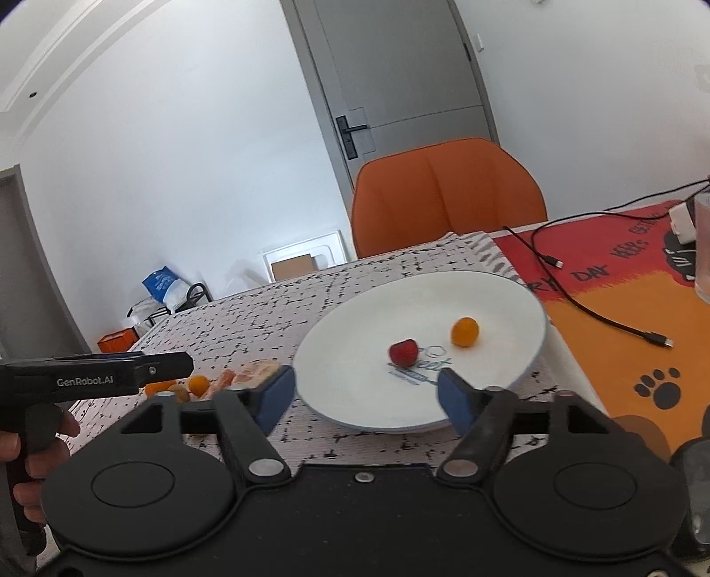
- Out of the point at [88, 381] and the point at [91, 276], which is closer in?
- the point at [88, 381]
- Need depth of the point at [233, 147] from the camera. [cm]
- 160.1 centimeters
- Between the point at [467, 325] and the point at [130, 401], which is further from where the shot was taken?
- the point at [130, 401]
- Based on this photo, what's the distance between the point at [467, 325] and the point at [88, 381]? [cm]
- 27.3 centimeters
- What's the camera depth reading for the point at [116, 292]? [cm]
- 199.1 centimeters
